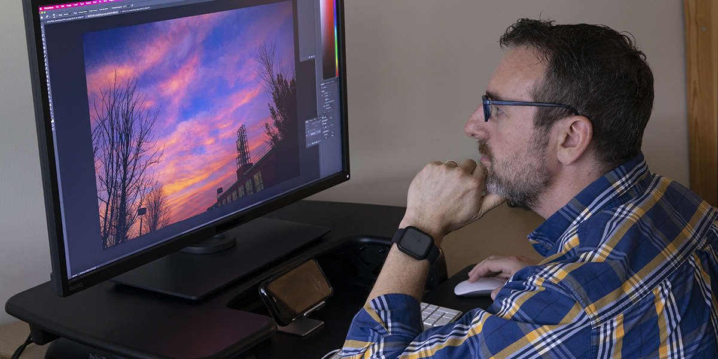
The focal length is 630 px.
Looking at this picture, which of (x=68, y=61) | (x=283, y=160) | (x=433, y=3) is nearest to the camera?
(x=68, y=61)

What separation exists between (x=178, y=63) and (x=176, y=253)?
365 mm

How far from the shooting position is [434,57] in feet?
5.95

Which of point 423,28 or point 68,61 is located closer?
point 68,61

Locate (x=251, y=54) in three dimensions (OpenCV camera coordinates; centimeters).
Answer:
(-19, -22, 113)

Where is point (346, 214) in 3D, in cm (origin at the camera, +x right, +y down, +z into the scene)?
(-3, 8, 144)

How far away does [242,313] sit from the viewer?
973mm

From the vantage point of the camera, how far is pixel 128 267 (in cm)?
97

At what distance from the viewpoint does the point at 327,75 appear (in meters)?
1.33

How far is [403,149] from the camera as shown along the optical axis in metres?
1.82

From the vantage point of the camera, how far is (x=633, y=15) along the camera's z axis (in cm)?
238

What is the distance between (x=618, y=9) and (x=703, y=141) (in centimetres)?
77

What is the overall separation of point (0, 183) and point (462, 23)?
127 cm

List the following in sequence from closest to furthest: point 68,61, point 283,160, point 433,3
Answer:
point 68,61
point 283,160
point 433,3

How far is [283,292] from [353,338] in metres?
0.21

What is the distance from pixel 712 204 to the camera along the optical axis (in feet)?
8.94

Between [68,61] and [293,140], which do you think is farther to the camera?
[293,140]

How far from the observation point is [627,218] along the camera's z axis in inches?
32.4

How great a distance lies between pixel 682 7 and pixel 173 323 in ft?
8.07

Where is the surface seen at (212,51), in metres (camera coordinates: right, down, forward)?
(-0.25, -0.22, 1.06)

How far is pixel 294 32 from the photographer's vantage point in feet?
4.01

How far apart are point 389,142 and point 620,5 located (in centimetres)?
115

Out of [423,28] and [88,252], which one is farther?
[423,28]
